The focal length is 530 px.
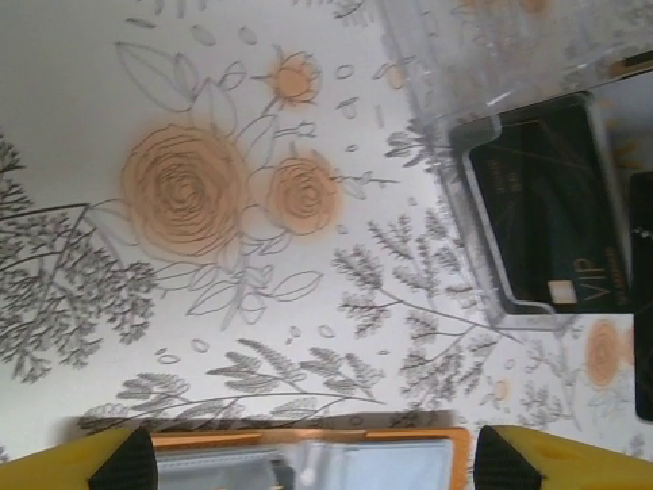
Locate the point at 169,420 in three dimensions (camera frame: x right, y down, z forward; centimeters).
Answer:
(-4.7, 5.2, 15.3)

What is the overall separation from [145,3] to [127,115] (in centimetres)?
3.3

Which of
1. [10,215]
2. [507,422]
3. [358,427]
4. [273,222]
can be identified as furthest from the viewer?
[507,422]

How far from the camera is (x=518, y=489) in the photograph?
0.248 feet

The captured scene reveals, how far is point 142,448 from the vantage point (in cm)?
8.5

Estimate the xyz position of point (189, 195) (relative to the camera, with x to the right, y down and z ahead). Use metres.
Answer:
(-0.041, -0.015, 0.157)

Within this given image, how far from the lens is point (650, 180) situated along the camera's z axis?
0.602 feet

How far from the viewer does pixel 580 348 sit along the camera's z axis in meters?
0.290

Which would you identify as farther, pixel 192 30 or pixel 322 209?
pixel 322 209

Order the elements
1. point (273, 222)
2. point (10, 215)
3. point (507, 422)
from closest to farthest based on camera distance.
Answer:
1. point (10, 215)
2. point (273, 222)
3. point (507, 422)

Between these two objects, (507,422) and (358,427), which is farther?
(507,422)

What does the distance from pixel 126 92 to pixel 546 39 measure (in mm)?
217

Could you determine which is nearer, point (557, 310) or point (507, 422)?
point (557, 310)

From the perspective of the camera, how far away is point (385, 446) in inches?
7.42

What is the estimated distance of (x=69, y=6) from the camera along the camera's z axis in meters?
0.137

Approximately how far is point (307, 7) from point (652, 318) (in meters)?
0.159

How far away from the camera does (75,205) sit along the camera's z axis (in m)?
0.137

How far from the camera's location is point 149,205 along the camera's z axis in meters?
0.149

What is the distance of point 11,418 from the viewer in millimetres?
127

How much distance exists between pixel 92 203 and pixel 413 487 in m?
0.150

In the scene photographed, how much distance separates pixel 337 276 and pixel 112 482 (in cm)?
12.3

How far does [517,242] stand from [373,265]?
65 mm

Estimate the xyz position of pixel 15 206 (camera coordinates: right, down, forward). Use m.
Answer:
(-0.078, -0.010, 0.129)
